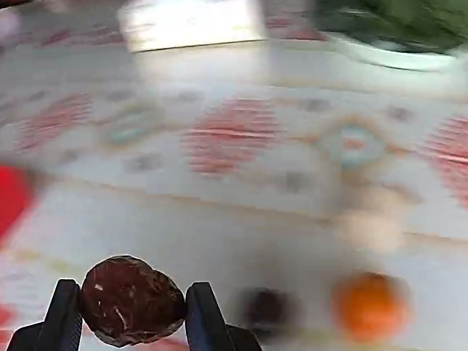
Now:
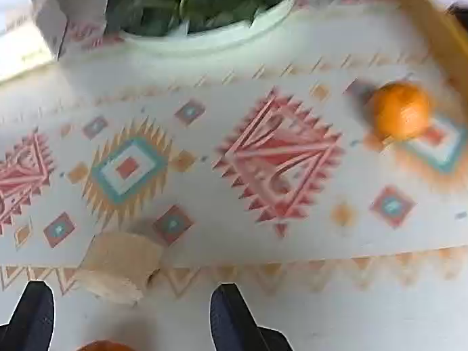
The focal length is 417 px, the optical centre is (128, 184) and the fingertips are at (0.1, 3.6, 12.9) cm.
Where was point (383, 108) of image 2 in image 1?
out of view
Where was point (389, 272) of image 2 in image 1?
out of view
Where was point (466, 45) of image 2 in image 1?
out of view
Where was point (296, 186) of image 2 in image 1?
out of view
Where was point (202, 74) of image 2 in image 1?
[397, 85]
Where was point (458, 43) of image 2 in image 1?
out of view
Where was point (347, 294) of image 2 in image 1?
out of view
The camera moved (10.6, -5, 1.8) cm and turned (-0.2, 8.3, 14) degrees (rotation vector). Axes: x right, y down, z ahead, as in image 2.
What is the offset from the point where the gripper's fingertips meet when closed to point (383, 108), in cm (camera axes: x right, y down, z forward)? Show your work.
In image 1: out of view, so can't triangulate
Depth by eye ≈ 18.1 cm
Right of the camera ≈ 12.9 cm
Down from the camera ≈ -3.9 cm
Offset = (right, down, depth) − fingertips = (12.9, -3.9, 18.1) − (0.1, 3.6, 12.9) = (12.8, -7.5, 5.2) cm
Between the fingers? no
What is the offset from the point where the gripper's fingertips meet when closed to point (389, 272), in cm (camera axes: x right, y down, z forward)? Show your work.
In image 1: out of view, so can't triangulate
Depth by eye ≈ 15.3 cm
Right of the camera ≈ 11.3 cm
Down from the camera ≈ 3.8 cm
Offset = (right, down, depth) − fingertips = (11.3, 3.8, 15.3) − (0.1, 3.6, 12.9) = (11.2, 0.2, 2.4) cm
Between the fingers? no
